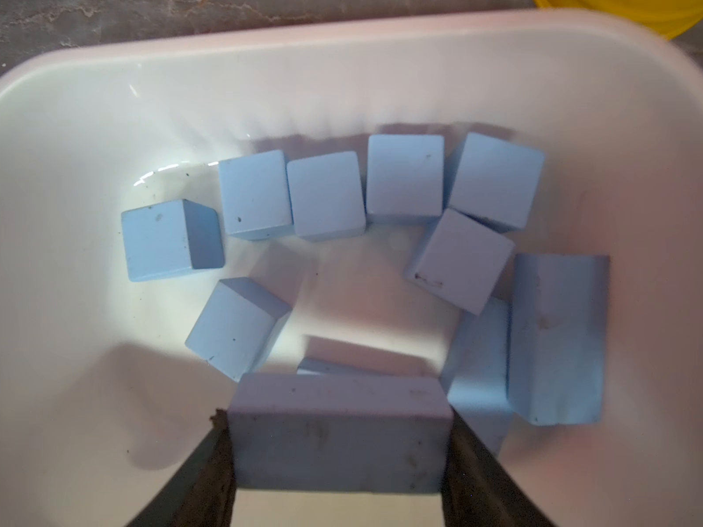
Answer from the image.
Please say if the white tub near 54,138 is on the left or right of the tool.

left

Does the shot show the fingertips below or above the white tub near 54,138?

Below.

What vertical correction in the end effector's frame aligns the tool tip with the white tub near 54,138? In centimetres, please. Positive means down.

-8

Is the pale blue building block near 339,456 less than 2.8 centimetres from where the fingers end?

Yes.

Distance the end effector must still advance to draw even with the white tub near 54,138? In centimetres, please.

6

